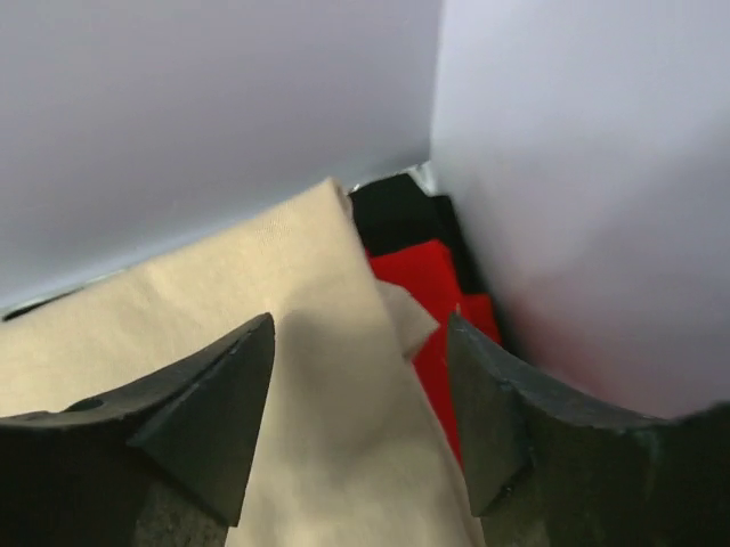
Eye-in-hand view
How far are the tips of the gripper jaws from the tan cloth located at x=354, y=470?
About 2.1 inches from the tan cloth located at x=354, y=470.
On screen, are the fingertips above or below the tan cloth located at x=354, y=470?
In the image, the fingertips are above the tan cloth located at x=354, y=470.
